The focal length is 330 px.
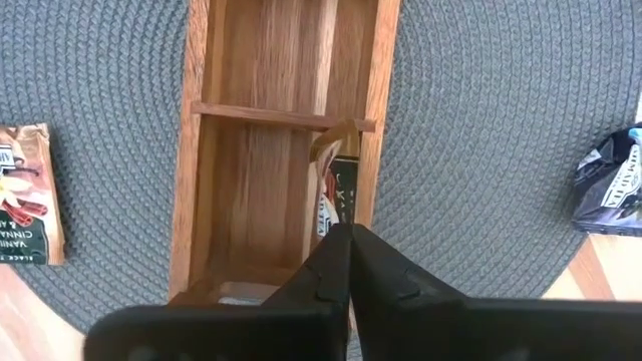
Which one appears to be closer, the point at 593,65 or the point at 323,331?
the point at 323,331

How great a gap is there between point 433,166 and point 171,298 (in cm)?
14.0

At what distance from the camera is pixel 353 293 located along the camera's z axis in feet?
0.295

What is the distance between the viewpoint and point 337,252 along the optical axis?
8.2cm

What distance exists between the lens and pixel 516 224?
17.8cm

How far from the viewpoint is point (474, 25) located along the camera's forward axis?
0.167 m

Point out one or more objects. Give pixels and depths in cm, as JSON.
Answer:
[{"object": "dark tea sachet", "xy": [337, 191], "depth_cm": 12.5}]

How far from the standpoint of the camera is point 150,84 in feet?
0.554

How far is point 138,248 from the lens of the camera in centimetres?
17.8

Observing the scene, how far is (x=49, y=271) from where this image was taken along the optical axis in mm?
179

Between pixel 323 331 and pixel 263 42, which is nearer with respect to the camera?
pixel 323 331

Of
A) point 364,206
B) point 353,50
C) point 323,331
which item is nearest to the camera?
point 323,331

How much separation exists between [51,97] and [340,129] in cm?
15.6

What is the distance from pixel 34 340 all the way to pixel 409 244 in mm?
219

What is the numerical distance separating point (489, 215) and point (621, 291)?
0.091m

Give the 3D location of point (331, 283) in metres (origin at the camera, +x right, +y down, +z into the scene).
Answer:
(0.003, 0.020, 0.066)

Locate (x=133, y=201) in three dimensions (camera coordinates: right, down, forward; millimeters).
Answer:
(-100, 10, 175)

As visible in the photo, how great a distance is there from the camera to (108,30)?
0.165 m
